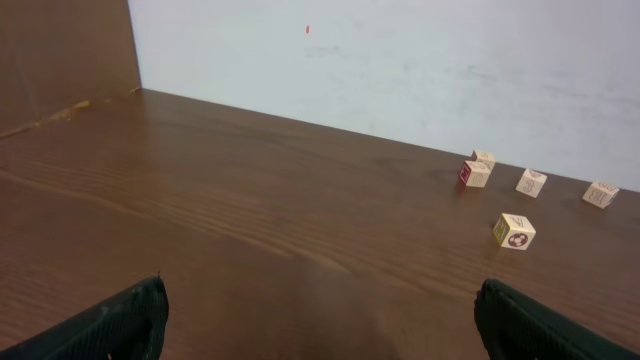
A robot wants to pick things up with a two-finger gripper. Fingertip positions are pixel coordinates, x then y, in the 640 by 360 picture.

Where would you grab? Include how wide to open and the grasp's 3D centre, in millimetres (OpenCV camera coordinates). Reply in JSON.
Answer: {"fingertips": [[491, 237], [531, 242]], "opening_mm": 49, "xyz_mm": [228, 71, 388]}

